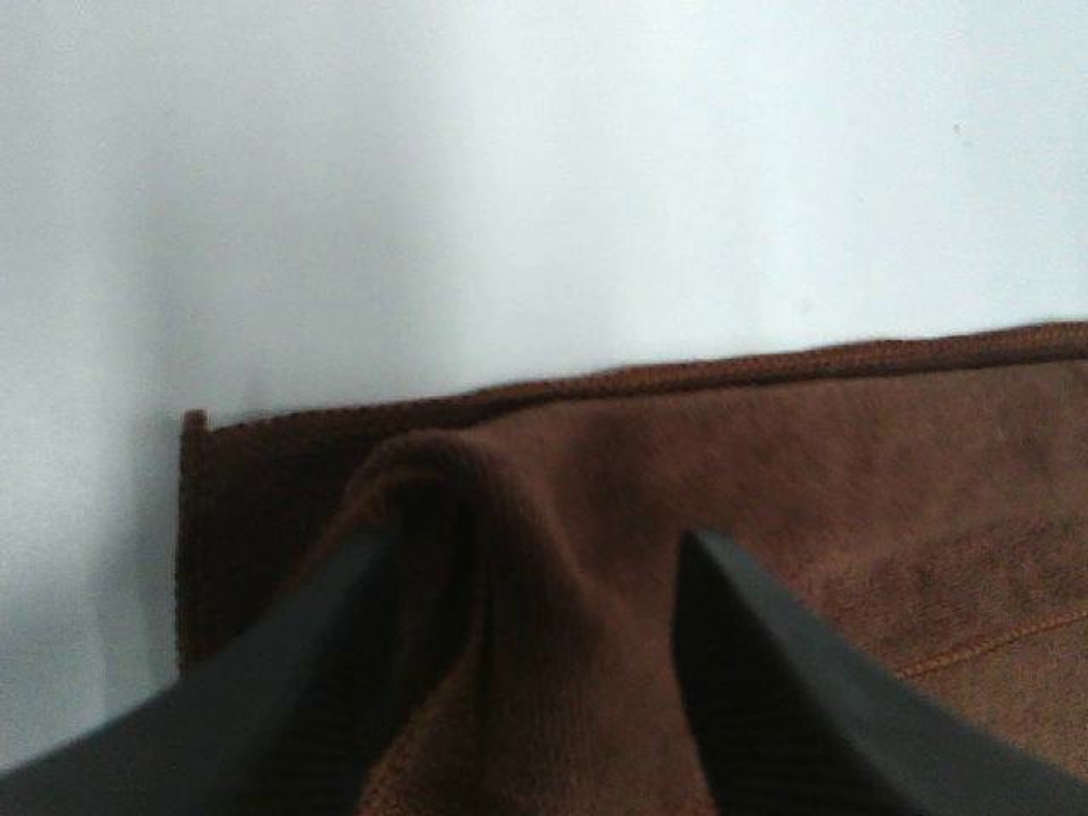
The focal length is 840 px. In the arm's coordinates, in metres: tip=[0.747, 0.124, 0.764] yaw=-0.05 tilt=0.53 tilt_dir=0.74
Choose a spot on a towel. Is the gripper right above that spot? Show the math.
Towel: pixel (905, 476)
Spot straight below the gripper: (520, 579)
Gap right in the picture: about 0.111 m
Gap up in the picture: about 0.009 m
Picture right, in the arm's axes = (cos(yaw), sin(yaw)) = (cos(-0.05), sin(-0.05)) = (0.999, -0.050)
Picture up, in the arm's axes = (-sin(yaw), cos(yaw)) = (0.050, 0.999)
Move = gap right * picture right + gap up * picture up = 0.111 * (0.999, -0.050) + 0.009 * (0.050, 0.999) = (0.111, 0.003) m
Target = tip + move = (0.747, 0.124) + (0.111, 0.003) = (0.858, 0.127) m
Distance to move = sqrt(0.111^2 + 0.003^2) = 0.111 m
Lined up (within 0.02 m)? 0.111 >= 0.02, so no
